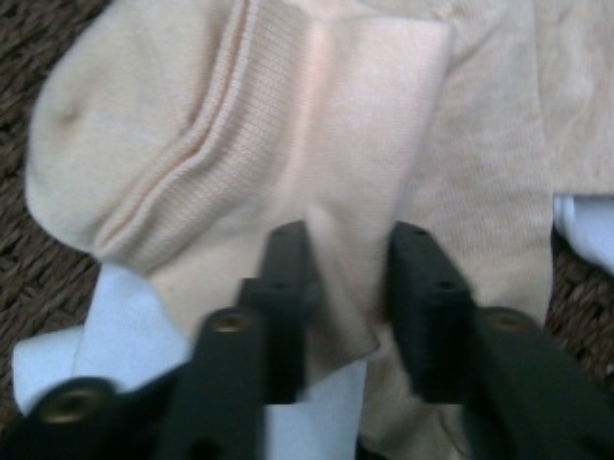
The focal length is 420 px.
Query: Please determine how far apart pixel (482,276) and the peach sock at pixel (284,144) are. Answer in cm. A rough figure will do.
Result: 7 centimeters
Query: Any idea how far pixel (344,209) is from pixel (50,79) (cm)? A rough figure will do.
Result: 7 centimeters
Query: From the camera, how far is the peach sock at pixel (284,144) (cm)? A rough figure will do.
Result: 10 centimeters
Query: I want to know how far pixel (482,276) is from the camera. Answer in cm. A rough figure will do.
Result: 12 centimeters
